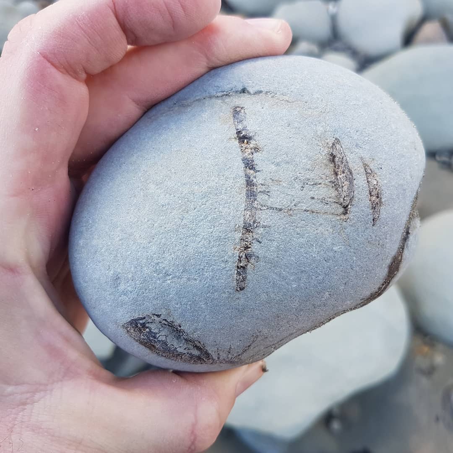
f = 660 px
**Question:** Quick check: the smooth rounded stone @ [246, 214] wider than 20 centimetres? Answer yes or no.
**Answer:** No

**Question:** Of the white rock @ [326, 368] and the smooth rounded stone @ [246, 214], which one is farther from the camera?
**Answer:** The white rock

